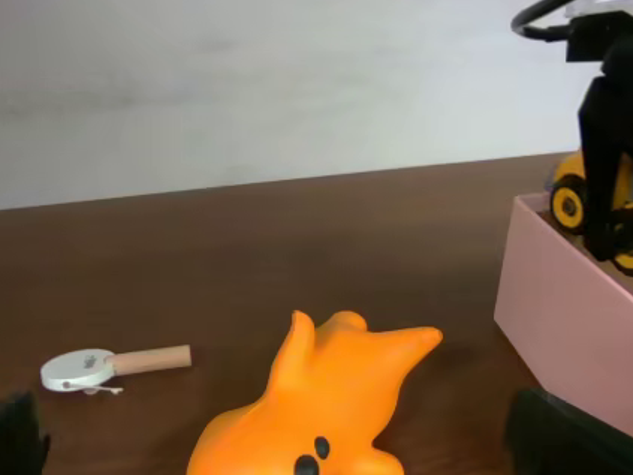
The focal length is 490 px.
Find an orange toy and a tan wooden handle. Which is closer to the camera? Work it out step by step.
Orange toy: at (283, 445), depth ~ 21.4 cm
Tan wooden handle: at (163, 358), depth ~ 34.1 cm
Comparison: 21.4 < 34.1
Answer: orange toy
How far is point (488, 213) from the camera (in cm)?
49.8
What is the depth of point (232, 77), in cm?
55.7
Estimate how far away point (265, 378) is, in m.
0.332
